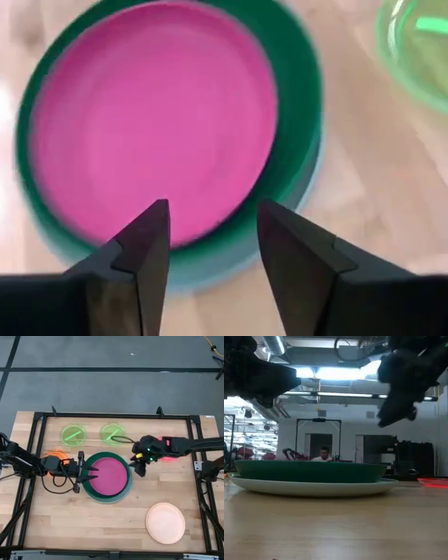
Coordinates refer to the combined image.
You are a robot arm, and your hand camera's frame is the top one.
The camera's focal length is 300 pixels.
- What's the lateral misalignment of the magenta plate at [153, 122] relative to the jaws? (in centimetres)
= 3.4 left
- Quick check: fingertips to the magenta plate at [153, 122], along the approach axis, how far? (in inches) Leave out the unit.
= 5.8
